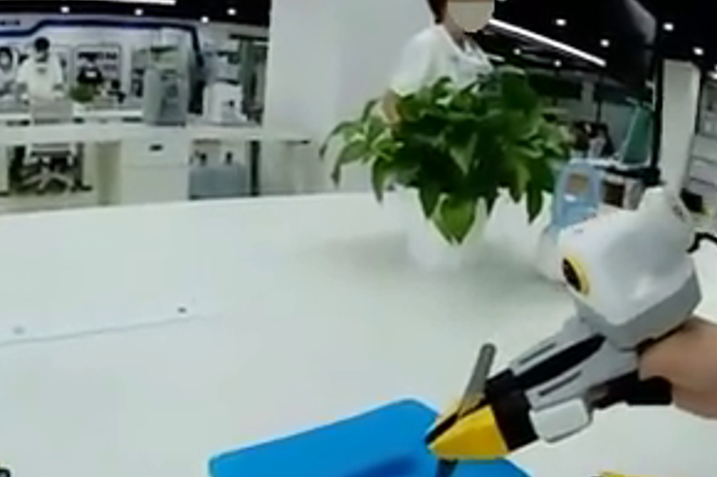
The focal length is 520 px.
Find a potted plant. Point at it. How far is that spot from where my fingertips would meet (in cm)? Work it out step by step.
Where the fingertips would meet: pixel (320, 468), depth: about 11.6 cm
Potted plant: pixel (466, 147), depth: about 69.5 cm
Ahead = object depth - fingertip depth = 69.5 - 11.6 = 57.9 cm
Right of the fingertips: about 21.9 cm
Down from the fingertips: about -16.7 cm
Straight-line distance = sqrt(ahead^2 + right^2 + down^2) = sqrt(57.9^2 + 21.9^2 + (-16.7)^2) = 64.1 cm
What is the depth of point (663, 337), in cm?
23.2
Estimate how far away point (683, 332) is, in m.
0.23
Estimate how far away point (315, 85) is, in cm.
321.8
